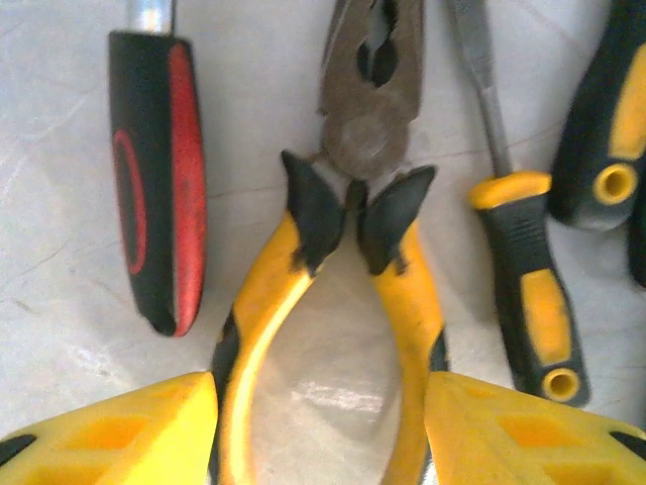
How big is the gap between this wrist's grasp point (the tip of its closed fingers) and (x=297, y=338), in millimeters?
19

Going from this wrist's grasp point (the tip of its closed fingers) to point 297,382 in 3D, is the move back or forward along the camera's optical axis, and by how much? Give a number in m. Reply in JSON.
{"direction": "forward", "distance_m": 0.018}

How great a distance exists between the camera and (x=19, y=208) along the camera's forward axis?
9.9cm

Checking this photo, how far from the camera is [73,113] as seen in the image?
93mm

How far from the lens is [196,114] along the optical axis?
7.7cm

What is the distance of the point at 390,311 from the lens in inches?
3.70

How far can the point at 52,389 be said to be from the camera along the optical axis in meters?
0.111

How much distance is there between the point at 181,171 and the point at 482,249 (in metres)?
0.075

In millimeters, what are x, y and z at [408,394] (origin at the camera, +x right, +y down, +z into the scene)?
(22, 37, 96)

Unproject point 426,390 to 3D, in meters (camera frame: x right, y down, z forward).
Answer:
(0.026, 0.034, 0.092)

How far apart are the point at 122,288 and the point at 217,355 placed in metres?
0.035

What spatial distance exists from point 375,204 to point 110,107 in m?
0.057

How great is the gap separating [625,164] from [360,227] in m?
0.057

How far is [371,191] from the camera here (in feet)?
0.317

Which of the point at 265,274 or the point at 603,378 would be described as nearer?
the point at 265,274

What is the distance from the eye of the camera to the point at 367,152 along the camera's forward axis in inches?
3.33

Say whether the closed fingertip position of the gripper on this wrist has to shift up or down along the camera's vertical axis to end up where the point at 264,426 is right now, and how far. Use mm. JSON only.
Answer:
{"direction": "down", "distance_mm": 18}

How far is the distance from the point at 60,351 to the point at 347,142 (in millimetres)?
96

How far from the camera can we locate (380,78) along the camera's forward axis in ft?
0.273

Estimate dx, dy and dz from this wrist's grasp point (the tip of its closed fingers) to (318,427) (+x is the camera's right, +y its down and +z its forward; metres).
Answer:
(0.000, 0.018, 0.021)

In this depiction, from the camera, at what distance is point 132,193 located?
8.0 centimetres

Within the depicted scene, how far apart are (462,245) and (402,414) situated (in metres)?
0.045

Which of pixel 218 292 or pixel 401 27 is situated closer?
pixel 401 27

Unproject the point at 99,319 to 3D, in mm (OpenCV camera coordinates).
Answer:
(-59, 20, 106)

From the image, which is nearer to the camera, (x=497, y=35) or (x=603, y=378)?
(x=497, y=35)
